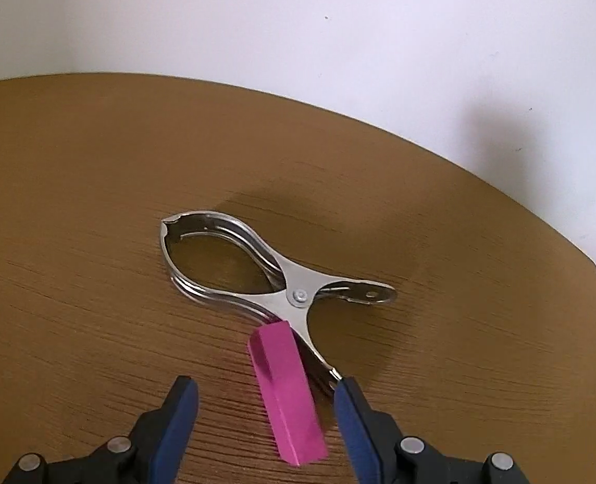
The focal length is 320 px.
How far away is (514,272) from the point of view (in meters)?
0.283

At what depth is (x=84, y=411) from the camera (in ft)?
0.380

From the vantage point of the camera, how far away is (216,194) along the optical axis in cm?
20.0

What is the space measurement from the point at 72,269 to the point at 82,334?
39mm

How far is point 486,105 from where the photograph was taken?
271 mm

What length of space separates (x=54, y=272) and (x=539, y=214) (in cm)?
52.9

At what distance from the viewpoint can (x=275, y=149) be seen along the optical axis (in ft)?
0.771

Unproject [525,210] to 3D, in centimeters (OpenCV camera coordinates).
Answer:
(30.7, -5.5, 35.4)

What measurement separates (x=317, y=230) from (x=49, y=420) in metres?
0.196

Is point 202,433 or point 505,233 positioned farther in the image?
point 505,233

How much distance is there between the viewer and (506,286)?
0.875 feet

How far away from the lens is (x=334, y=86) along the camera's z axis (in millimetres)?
294

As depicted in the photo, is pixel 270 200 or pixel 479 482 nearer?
pixel 479 482

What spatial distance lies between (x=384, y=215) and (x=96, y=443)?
24.0 centimetres

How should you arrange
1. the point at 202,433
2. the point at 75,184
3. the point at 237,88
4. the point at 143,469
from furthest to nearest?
the point at 237,88 > the point at 75,184 > the point at 202,433 > the point at 143,469

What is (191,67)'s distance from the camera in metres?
0.276

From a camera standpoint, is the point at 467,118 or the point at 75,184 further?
the point at 467,118

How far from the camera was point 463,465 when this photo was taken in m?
0.064

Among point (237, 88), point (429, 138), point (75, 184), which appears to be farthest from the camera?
point (429, 138)

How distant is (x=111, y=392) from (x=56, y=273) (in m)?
0.074

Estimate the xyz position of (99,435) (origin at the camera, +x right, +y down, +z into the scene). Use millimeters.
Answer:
(-97, 91, 113)

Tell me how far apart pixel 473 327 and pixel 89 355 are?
0.268 m

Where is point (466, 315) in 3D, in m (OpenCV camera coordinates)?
(0.137, 0.053, 0.228)
